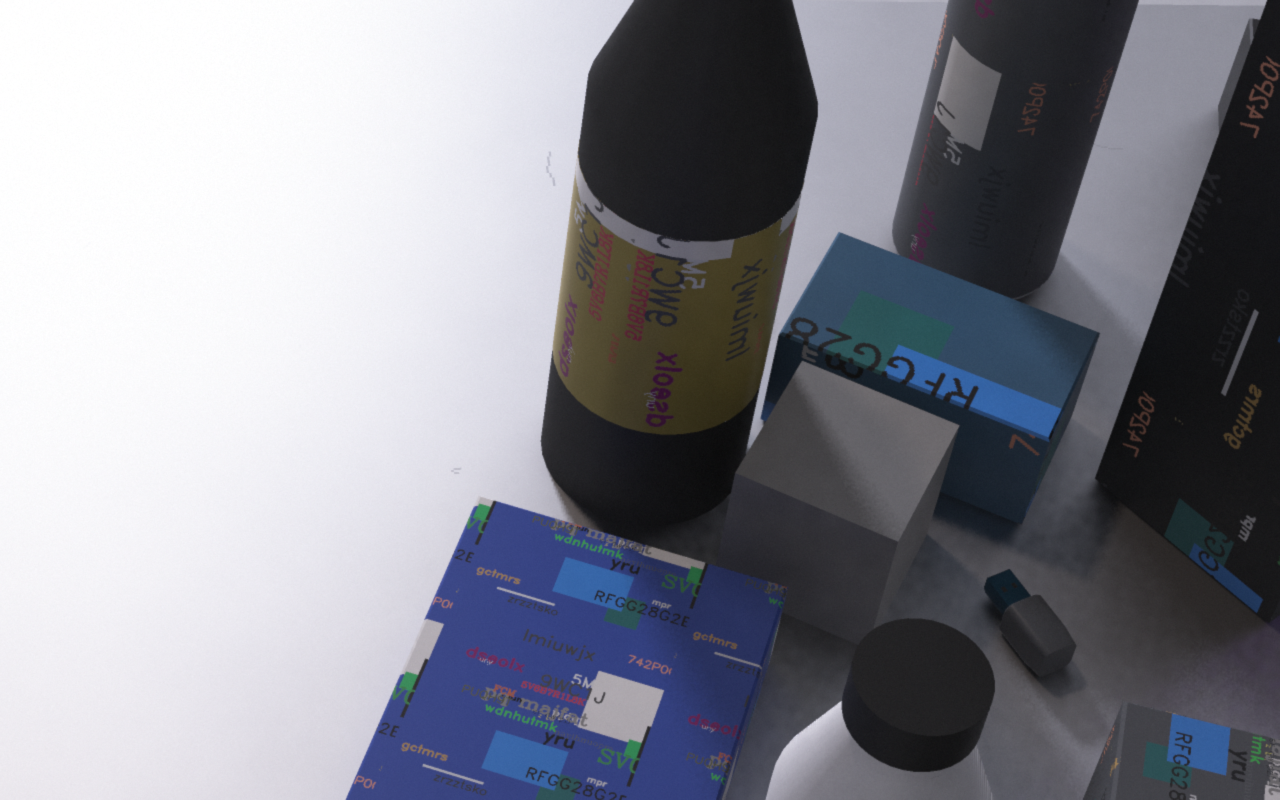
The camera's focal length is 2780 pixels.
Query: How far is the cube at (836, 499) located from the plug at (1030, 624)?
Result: 7.0 cm
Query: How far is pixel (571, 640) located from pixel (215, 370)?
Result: 15.9 cm
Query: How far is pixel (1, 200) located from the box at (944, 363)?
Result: 29.3 cm
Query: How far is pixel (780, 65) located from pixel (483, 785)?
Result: 19.3 cm
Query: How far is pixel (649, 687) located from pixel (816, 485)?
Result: 7.6 cm
